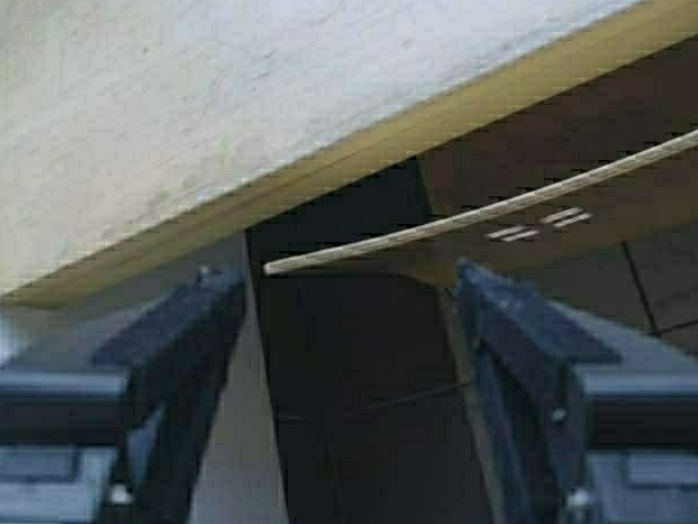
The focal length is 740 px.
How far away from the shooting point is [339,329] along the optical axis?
136.7 centimetres

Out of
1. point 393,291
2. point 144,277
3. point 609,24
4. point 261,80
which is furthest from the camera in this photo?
point 393,291

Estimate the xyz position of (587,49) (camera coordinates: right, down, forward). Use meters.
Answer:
(0.183, -0.163, 0.552)

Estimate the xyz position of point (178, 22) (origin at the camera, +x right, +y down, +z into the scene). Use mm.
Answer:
(-173, -244, 745)

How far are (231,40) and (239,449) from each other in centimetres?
64.5

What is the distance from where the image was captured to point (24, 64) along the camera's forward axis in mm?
866

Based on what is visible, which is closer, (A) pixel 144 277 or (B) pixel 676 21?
(B) pixel 676 21

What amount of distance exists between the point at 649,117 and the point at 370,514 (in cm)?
82.0

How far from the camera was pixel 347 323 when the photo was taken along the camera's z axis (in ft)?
4.464

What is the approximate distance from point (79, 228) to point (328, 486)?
2.370ft

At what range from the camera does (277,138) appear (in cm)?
65.2

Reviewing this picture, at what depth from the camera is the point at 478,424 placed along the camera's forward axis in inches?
47.11

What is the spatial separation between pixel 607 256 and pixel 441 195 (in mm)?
406

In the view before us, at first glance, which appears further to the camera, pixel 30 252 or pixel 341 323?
pixel 341 323

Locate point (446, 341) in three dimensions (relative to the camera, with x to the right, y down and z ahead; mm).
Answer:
(166, 137, 1259)

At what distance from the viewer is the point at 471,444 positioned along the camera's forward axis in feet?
3.947

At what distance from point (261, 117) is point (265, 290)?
2.207 feet

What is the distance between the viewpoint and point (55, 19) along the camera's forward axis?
853 mm

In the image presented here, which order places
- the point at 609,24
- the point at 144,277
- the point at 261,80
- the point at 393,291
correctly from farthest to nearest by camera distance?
1. the point at 393,291
2. the point at 144,277
3. the point at 261,80
4. the point at 609,24

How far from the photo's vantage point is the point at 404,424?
1.266 m

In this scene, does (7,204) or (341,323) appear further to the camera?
(341,323)

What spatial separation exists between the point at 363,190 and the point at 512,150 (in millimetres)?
566

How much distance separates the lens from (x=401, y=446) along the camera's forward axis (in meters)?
1.262
